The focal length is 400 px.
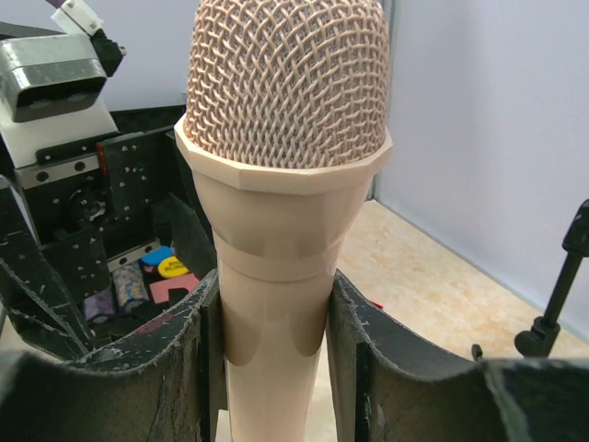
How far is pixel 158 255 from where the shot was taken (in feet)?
2.12

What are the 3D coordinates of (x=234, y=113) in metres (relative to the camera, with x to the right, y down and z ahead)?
(-0.012, -0.021, 0.076)

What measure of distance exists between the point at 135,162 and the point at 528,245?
23.31 inches

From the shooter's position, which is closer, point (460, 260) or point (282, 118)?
point (282, 118)

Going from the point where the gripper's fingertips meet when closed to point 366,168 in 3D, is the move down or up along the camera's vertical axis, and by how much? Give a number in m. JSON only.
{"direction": "up", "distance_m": 0.032}

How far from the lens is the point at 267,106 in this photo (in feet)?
0.25

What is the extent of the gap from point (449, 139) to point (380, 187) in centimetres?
23.4

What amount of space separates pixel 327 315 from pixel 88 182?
7.25 inches

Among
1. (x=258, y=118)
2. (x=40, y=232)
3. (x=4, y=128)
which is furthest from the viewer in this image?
(x=40, y=232)

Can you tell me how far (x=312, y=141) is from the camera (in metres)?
0.08

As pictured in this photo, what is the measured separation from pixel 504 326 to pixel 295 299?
0.54 metres

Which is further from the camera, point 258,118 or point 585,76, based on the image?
point 585,76

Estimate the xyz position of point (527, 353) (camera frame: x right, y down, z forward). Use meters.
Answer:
(0.188, 0.107, 0.320)

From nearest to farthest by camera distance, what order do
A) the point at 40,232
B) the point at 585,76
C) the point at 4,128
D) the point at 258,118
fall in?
the point at 258,118 < the point at 4,128 < the point at 40,232 < the point at 585,76

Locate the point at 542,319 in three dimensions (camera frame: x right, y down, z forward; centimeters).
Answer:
(20.2, 8.0, 32.4)

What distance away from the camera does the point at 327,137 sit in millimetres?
77

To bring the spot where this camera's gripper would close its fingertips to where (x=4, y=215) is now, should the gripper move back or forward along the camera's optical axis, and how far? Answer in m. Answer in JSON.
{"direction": "forward", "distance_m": 0.037}

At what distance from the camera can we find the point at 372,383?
76mm

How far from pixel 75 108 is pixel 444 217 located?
0.68m

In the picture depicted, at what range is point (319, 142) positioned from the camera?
3.04 inches

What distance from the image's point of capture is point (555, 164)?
0.55m

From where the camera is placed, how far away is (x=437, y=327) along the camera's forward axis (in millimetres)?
92

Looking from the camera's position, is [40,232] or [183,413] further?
[40,232]

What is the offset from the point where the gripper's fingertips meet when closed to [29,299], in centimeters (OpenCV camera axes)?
(-13.7, 2.1, 6.3)

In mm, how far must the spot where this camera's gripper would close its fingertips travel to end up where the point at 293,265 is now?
55

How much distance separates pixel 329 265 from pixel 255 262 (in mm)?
20

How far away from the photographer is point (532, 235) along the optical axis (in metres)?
0.60
